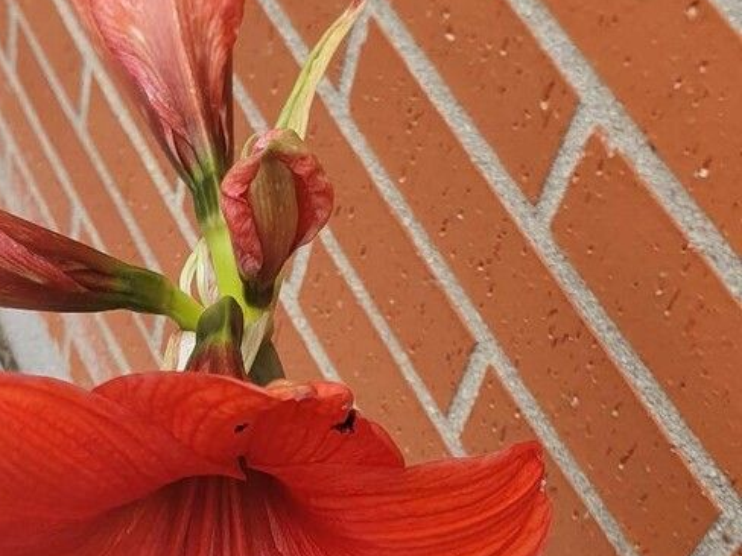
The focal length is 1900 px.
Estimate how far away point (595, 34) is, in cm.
54.7
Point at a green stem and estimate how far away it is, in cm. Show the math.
Position in the image: (219, 242)
Opposite edges: (201, 178), (247, 322)
Span in the image = sqrt((247 - 201)^2 + (322 - 178)^2) = 151 px
Real span ≈ 3.8 cm
Depth = focal length * real span / span in the image = 1900 * 3.8 / 151 = 47.8 cm
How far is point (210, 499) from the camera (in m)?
0.465
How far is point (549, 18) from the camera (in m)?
0.564
